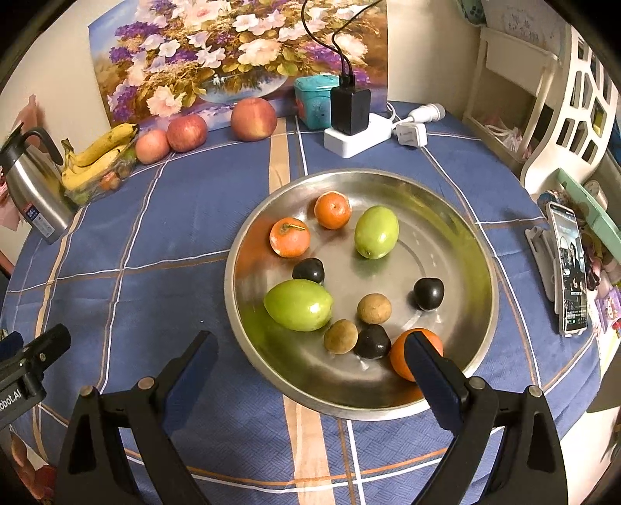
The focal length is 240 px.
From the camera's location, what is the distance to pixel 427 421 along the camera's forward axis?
13.9cm

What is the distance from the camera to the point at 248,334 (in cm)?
15.8

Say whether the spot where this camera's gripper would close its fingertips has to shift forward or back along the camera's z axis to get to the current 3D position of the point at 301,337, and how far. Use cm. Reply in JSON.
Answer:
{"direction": "forward", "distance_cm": 5.3}

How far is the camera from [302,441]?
0.141m

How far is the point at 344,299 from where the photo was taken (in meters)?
0.201

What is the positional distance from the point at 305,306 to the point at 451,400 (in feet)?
0.389

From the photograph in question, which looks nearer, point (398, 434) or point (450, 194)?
point (398, 434)

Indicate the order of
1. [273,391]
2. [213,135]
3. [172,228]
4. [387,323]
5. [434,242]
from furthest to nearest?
[213,135] → [172,228] → [434,242] → [387,323] → [273,391]

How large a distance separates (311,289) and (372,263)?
0.075 m

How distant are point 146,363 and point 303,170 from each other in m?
0.279

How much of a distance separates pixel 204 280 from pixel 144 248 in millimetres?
112

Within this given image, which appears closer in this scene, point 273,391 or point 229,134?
point 273,391

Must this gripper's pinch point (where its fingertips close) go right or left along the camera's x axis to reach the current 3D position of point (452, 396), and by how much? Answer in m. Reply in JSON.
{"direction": "right", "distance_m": 0.047}

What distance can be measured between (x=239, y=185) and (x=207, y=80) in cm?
26.3

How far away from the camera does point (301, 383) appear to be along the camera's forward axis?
0.473 ft

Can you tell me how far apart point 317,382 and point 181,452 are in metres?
0.135

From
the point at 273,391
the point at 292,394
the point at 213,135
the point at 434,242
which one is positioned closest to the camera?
the point at 292,394

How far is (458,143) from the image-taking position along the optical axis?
0.339m

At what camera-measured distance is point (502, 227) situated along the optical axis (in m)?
0.233

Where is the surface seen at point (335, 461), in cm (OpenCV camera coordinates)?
(1.9, 14.2, 13.1)

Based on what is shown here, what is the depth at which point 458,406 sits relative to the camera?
0.057m

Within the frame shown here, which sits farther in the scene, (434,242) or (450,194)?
(450,194)

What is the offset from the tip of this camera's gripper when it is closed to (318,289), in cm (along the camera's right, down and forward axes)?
(0.5, -2.0, 4.4)

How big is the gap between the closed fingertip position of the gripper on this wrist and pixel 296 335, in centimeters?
5.7

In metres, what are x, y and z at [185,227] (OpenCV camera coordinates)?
(-0.146, -0.046, 0.253)

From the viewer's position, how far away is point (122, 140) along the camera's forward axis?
301 millimetres

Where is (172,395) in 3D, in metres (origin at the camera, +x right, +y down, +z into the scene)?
(-0.046, 0.043, 0.062)
